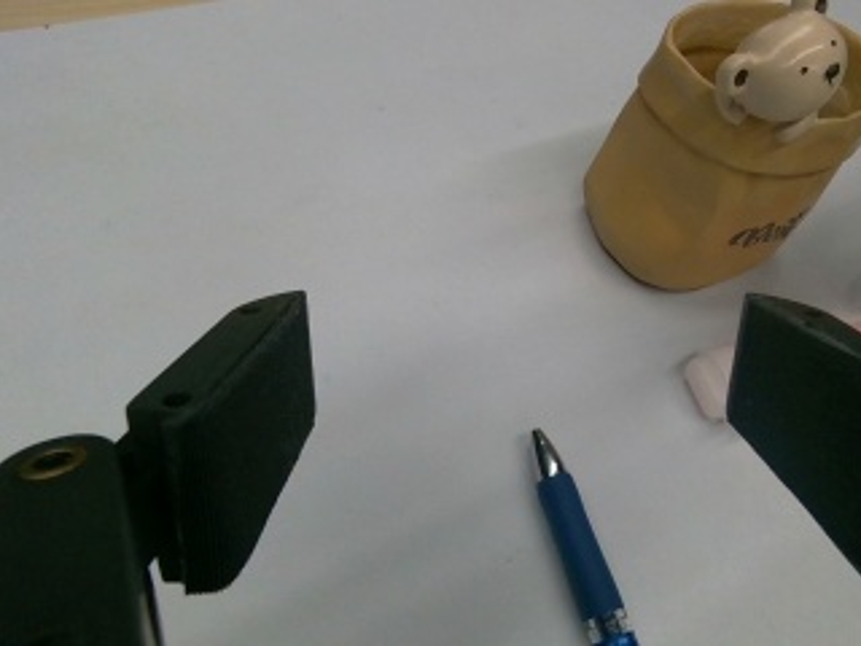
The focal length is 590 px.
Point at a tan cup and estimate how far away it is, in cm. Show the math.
Pixel: (700, 192)
Edges: (639, 80), (813, 202)
Apparent span = √((813 − 639)² + (202 − 80)²) = 213 px
True span ≈ 7.3 cm
Depth = focal length × true span / apparent span = 590 × 7.3 / 213 = 20.2 cm
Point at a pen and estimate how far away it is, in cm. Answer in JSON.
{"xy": [577, 545], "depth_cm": 16.1}
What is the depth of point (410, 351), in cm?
19.9
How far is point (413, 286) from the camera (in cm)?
21.4
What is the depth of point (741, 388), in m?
0.102
